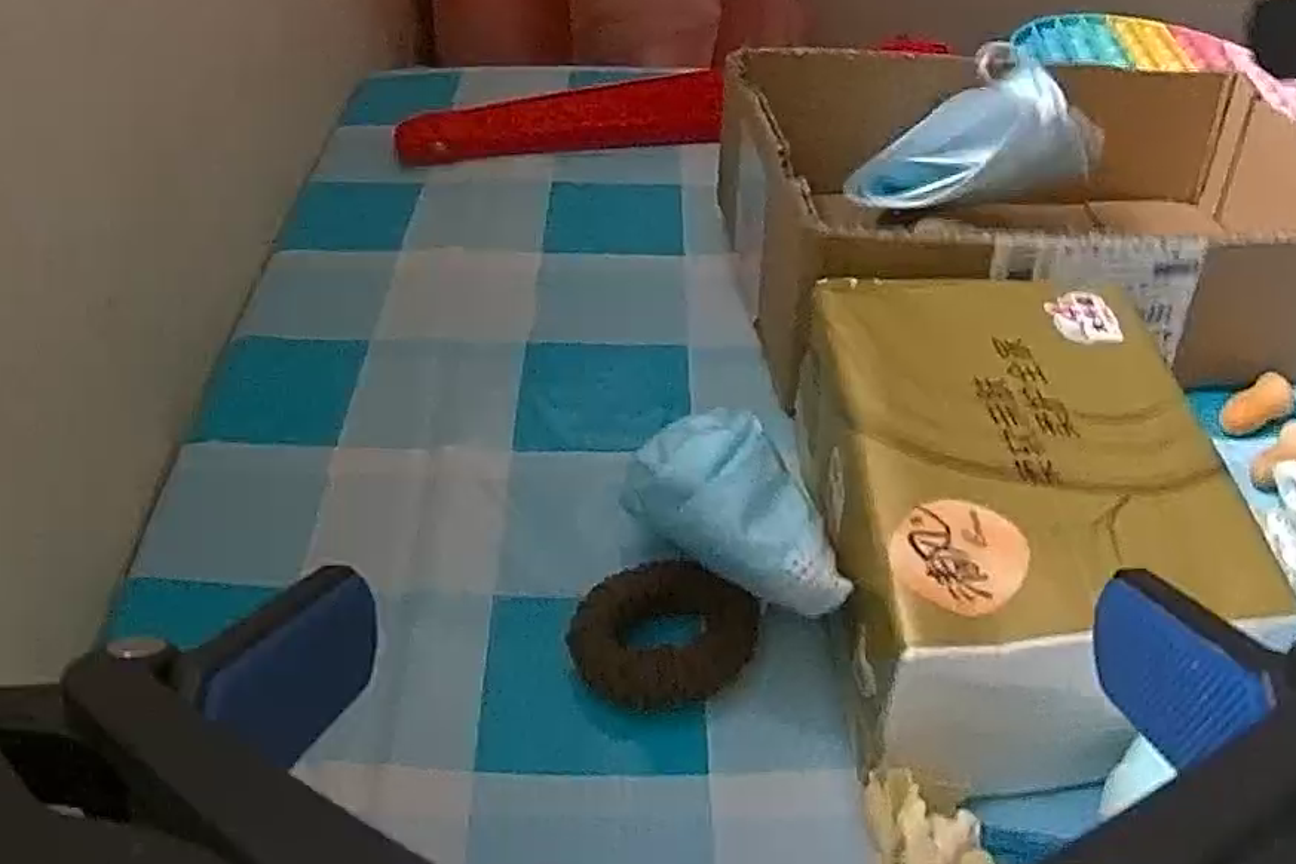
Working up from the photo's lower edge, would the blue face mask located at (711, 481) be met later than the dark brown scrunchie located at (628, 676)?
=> yes
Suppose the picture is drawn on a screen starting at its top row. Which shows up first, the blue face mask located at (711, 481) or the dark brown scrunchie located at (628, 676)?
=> the blue face mask
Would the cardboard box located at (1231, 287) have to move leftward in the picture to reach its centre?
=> yes
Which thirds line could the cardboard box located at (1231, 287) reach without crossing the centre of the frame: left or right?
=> right
